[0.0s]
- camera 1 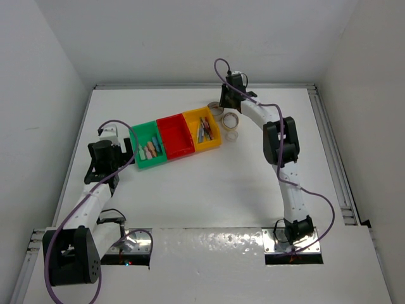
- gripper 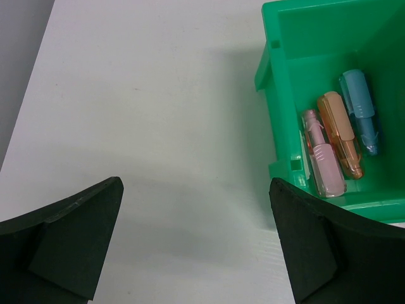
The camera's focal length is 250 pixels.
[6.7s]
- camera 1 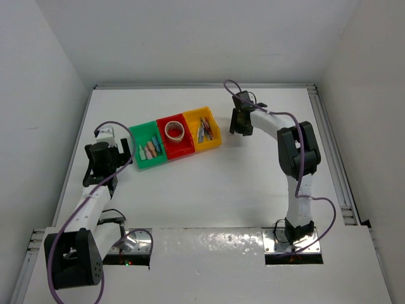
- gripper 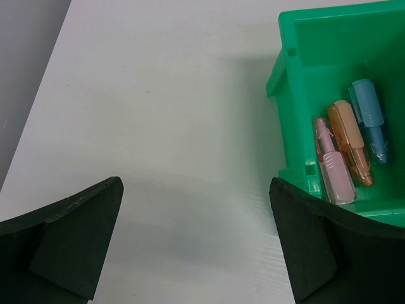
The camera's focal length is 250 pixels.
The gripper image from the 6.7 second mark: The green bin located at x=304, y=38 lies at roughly 211 millimetres from the camera.
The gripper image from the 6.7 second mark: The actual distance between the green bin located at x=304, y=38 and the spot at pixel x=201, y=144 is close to 134 millimetres.
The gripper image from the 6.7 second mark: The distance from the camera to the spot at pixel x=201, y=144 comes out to 254 millimetres.
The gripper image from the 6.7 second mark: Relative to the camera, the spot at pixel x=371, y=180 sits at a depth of 221 millimetres.
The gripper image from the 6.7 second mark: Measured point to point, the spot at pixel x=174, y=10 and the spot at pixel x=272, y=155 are 202 millimetres apart.
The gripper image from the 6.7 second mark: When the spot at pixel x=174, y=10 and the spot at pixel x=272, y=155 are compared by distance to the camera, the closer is the spot at pixel x=272, y=155.
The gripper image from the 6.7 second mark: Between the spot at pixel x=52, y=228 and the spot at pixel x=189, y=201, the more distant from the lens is the spot at pixel x=189, y=201.
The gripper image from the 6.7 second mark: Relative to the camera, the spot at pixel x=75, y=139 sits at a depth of 262 millimetres.
